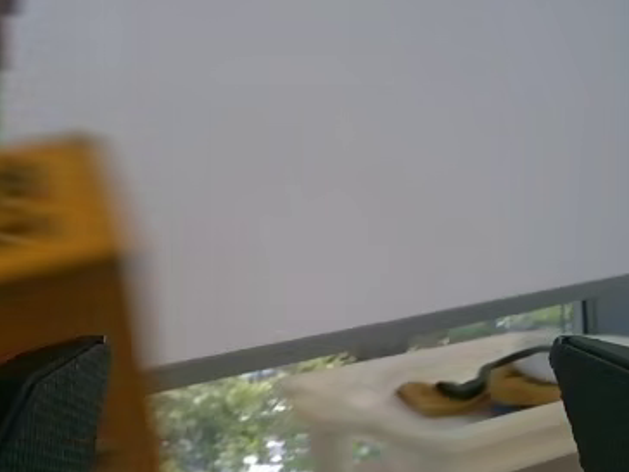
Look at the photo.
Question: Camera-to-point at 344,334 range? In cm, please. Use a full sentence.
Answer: In this image, the depth of the point at 344,334 is roughly 82.1 centimeters.

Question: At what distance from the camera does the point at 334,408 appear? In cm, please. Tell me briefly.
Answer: The point at 334,408 sits 55.8 centimeters from the camera.

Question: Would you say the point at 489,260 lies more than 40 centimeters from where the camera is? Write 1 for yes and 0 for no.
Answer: 1

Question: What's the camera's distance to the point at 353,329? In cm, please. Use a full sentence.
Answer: The estimated depth of the point at 353,329 from the camera is 82.2 centimeters.

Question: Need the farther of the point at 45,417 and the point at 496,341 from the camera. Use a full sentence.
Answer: Of the point at 45,417 and the point at 496,341, the one sitting further away is the point at 496,341.

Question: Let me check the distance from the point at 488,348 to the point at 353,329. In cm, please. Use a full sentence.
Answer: The point at 353,329 lies at a distance from the point at 488,348 of about 15.8 centimeters.

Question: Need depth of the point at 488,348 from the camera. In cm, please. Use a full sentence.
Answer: The picture puts the point at 488,348 at a depth of 76.5 centimeters.

